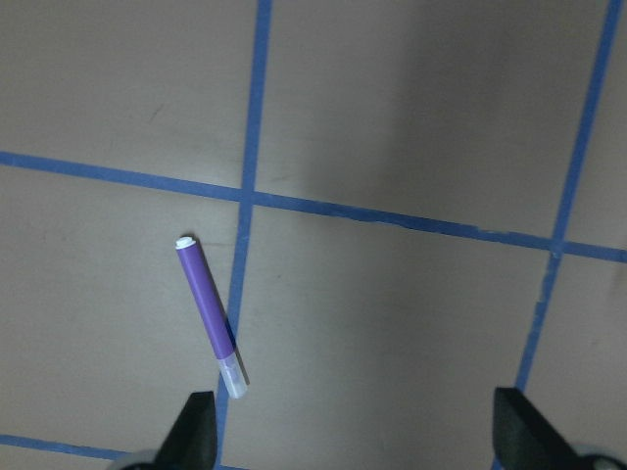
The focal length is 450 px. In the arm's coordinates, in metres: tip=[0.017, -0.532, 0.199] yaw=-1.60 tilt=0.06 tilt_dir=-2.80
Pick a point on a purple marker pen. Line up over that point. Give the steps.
Purple marker pen: at (207, 314)
Going straight down, the gripper lands at: (328, 270)
Gap right in the image ~ -0.094 m
Gap up in the image ~ -0.031 m
Image right, in the arm's axes = (cos(yaw), sin(yaw)) = (cos(-1.60), sin(-1.60)) = (-0.029, -1.000)
Image up, in the arm's axes = (-sin(yaw), cos(yaw)) = (1.000, -0.029)
Move = gap right * image right + gap up * image up = -0.094 * (-0.029, -1.000) + (-0.031) * (1.000, -0.029) = (-0.028, 0.095) m
Target = tip + move = (0.017, -0.532) + (-0.028, 0.095) = (-0.011, -0.437) m
Distance to move = sqrt((-0.028)**2 + 0.095**2) = 0.099 m
Lined up already (within 0.02 m)? 0.099 >= 0.02, so no
